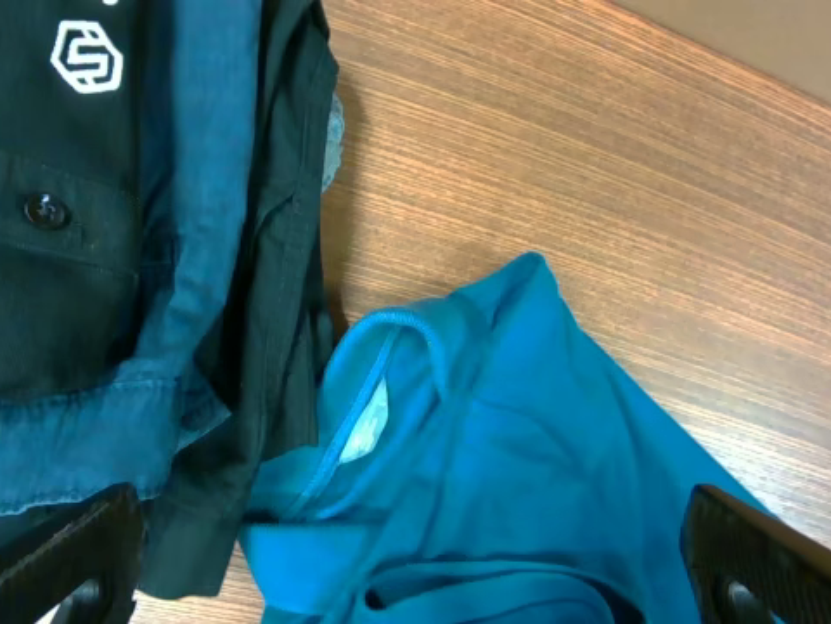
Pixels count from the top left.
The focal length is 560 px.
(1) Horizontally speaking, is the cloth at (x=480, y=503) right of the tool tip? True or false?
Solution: true
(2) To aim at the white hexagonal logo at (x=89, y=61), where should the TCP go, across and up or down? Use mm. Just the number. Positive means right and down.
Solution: (-110, -66)
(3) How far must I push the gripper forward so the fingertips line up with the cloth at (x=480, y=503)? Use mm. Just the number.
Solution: 152
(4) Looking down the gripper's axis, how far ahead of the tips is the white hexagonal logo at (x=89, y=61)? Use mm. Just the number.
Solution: 135
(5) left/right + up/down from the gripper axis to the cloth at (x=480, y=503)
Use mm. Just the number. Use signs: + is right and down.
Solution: (34, 149)
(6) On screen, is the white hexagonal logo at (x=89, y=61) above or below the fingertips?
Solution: above
